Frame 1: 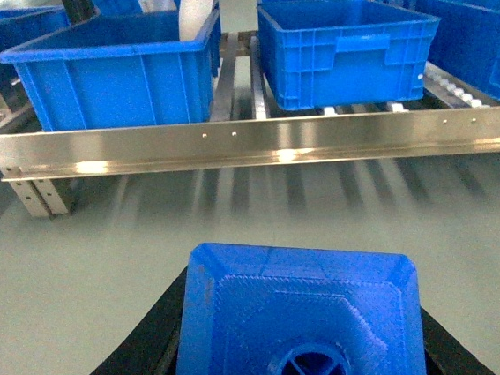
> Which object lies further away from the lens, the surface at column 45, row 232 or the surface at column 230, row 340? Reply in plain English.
Between the surface at column 45, row 232 and the surface at column 230, row 340, the greater distance from the camera belongs to the surface at column 45, row 232.
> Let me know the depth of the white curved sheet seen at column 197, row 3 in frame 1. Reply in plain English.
The camera sees the white curved sheet seen at column 197, row 3 in frame 1 at a depth of 95.6 cm.
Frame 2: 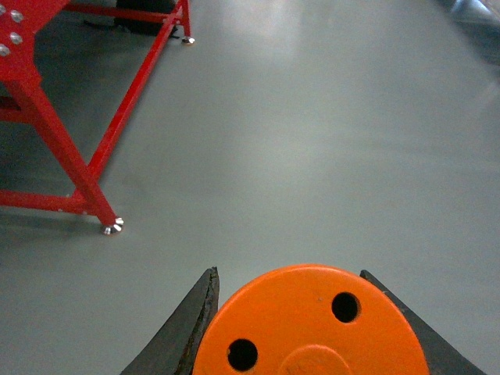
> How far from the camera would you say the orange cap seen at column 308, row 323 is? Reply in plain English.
Looking through the camera, the orange cap seen at column 308, row 323 is about 6.4 cm away.
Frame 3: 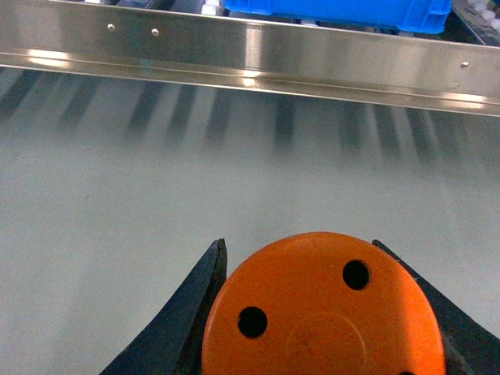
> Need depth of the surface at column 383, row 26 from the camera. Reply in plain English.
The camera sees the surface at column 383, row 26 at a depth of 47.8 cm.
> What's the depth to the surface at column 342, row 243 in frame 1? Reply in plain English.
The camera sees the surface at column 342, row 243 in frame 1 at a depth of 90.6 cm.
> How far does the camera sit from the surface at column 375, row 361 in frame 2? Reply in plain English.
In camera coordinates, the surface at column 375, row 361 in frame 2 has a depth of 6.2 cm.
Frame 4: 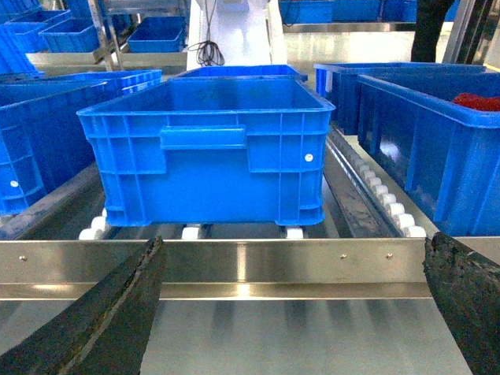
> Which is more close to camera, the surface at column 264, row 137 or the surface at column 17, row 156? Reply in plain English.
Of the surface at column 264, row 137 and the surface at column 17, row 156, the shallower in depth is the surface at column 264, row 137.
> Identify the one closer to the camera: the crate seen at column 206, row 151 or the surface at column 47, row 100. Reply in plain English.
Of the surface at column 47, row 100 and the crate seen at column 206, row 151, the one nearer the lens is the crate seen at column 206, row 151.
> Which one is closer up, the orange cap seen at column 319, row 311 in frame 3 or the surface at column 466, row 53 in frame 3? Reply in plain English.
Looking at the orange cap seen at column 319, row 311 in frame 3 and the surface at column 466, row 53 in frame 3, the camera sits closer to the orange cap seen at column 319, row 311 in frame 3.
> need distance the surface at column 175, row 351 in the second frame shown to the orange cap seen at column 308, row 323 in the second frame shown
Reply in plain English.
The distance separating the surface at column 175, row 351 in the second frame shown and the orange cap seen at column 308, row 323 in the second frame shown is roughly 2.8 cm.
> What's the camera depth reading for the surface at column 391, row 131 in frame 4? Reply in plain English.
The camera's distance to the surface at column 391, row 131 in frame 4 comes out to 61.0 cm.
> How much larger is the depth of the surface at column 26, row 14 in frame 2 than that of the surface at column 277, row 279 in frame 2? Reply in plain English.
Seen from the camera, the surface at column 26, row 14 in frame 2 lies further off than the surface at column 277, row 279 in frame 2 by about 52.3 cm.
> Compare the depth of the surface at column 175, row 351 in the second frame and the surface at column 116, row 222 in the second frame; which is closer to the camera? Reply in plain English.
Out of the surface at column 175, row 351 in the second frame and the surface at column 116, row 222 in the second frame, closest to the camera is the surface at column 175, row 351 in the second frame.
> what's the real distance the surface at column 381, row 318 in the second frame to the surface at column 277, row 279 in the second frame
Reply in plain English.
A string stretched from the surface at column 381, row 318 in the second frame to the surface at column 277, row 279 in the second frame would measure 2.5 cm.
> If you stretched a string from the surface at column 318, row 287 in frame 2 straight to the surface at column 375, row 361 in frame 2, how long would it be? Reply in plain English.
Going straight from the surface at column 318, row 287 in frame 2 to the surface at column 375, row 361 in frame 2 covers 1.8 cm.
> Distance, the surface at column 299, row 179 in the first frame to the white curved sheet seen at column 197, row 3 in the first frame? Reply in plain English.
distance from the surface at column 299, row 179 in the first frame to the white curved sheet seen at column 197, row 3 in the first frame is roughly 57.8 cm
